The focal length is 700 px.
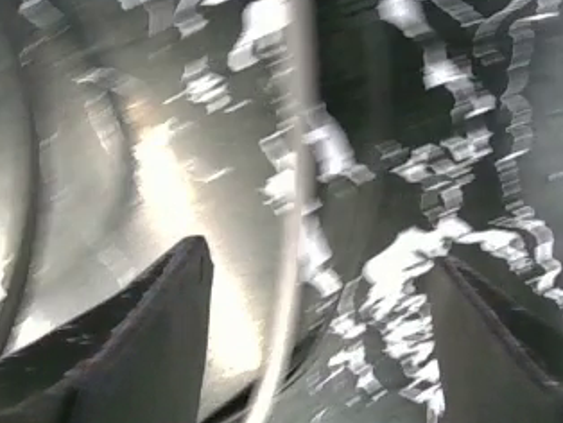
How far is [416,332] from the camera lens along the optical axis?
0.691ft

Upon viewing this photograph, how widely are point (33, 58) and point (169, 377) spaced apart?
0.128 metres

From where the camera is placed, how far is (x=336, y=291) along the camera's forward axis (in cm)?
21.0

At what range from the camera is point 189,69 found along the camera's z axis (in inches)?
7.54

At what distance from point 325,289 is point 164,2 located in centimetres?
9.3

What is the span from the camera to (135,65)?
193 millimetres

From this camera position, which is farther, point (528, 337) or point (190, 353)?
point (190, 353)

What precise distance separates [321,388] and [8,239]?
0.107m

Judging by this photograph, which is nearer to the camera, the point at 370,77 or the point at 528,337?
the point at 528,337

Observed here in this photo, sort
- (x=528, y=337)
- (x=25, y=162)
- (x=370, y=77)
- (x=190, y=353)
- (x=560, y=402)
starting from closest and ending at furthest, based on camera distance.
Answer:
(x=560, y=402) < (x=528, y=337) < (x=190, y=353) < (x=370, y=77) < (x=25, y=162)

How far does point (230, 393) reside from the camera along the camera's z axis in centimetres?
22.9

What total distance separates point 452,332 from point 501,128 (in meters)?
0.095

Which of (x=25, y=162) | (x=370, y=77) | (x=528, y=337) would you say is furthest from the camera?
(x=25, y=162)

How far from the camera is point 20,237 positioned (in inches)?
8.62

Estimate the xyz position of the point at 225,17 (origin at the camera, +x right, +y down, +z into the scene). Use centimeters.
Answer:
(-1.5, -5.1, 18.5)

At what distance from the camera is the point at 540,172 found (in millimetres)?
187

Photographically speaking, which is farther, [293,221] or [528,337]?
[293,221]

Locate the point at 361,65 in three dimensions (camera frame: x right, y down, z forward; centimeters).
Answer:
(2.1, -3.9, 18.4)

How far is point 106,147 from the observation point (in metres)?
0.204

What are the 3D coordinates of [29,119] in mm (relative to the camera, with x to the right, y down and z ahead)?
(-72, -27, 204)

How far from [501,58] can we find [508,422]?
0.126 metres

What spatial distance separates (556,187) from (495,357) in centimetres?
11.0

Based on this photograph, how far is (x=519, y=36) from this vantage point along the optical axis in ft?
0.574
